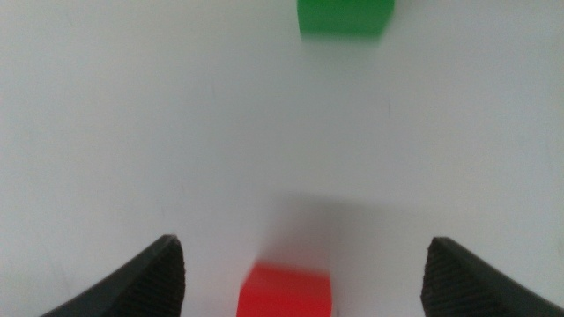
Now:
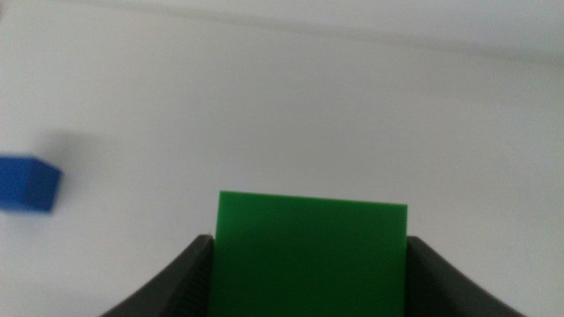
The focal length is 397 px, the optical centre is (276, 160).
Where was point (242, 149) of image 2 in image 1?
[108, 27]
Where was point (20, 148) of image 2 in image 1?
out of view
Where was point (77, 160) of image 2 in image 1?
out of view
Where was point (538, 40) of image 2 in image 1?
out of view
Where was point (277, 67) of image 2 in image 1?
out of view
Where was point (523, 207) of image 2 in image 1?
[533, 77]
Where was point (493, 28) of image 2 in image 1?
out of view
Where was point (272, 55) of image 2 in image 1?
out of view
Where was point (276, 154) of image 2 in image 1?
[160, 30]
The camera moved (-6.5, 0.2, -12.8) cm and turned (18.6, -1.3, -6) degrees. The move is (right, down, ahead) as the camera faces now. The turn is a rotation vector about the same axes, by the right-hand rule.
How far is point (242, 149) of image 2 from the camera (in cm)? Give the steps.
In image 1: (108, 27)
Lens distortion: small
Without the rotation = (108, 27) rotated by (-18.6, 1.3, 6) degrees = (135, 146)
Parallax in x = 135 - 242 = -107 px
Pixels from centre = 135 - 276 = -141 px
Depth = (focal length · move right - pixels from centre · move ahead) / parallax = (397 · (-6.5) - (-141) · (-12.8)) / (-107) = (-2580.5 - 1804.8) / (-107) = -4385.3 / (-107) = 41.0 cm
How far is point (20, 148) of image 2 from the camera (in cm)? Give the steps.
In image 1: out of view, so can't triangulate
Estimated depth ≈ 43.5 cm
